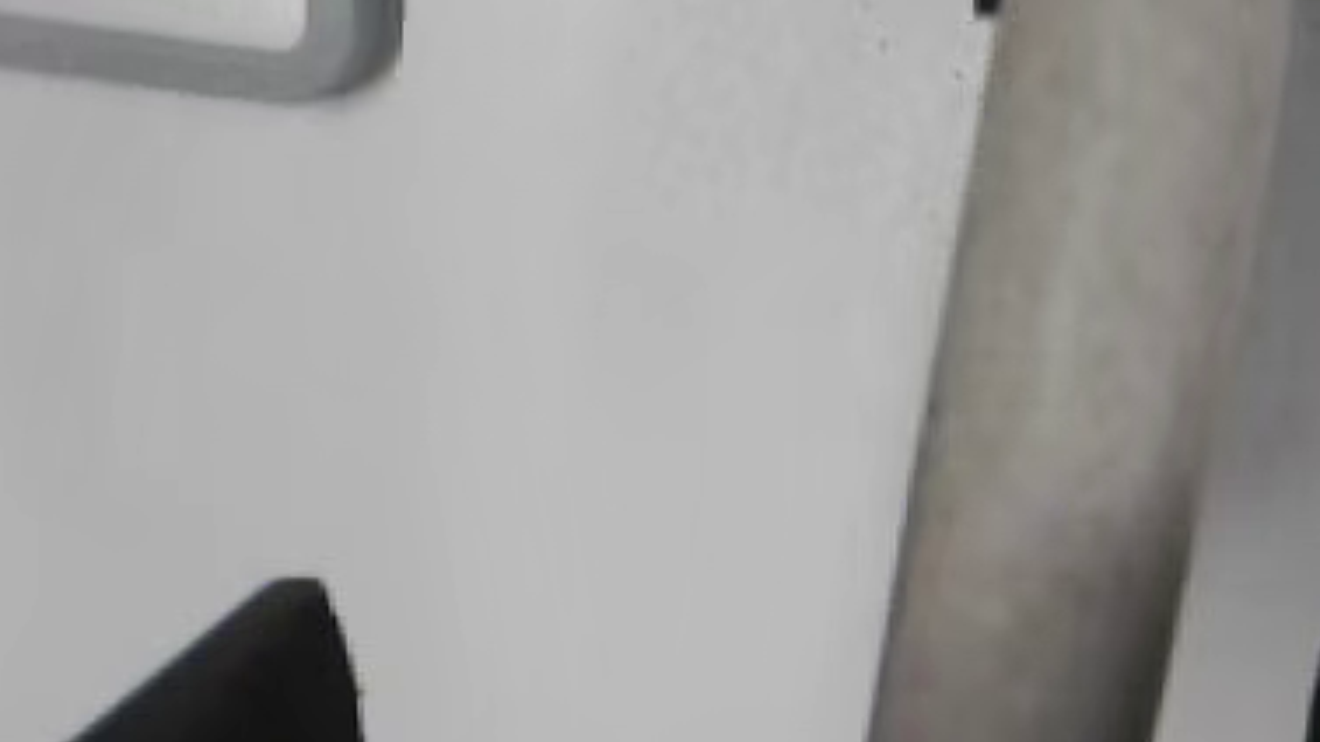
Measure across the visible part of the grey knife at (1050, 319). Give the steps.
Real size ≈ 1.6 cm
Edge pixels: (948, 300), (1227, 352)
Apparent size = √((1227 - 948)² + (352 - 300)²) = 284 px
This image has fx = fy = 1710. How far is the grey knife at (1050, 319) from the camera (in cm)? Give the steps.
Distance = focal length · real size / apparent size = 1710 · 1.6 / 284 = 9.6 cm
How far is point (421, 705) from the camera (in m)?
0.286
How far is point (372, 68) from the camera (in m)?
0.250
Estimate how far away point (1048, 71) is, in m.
0.094
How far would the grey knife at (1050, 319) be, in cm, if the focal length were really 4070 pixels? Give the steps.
Distance = focal length · real size / apparent size = 4070 · 1.6 / 284 = 22.9 cm
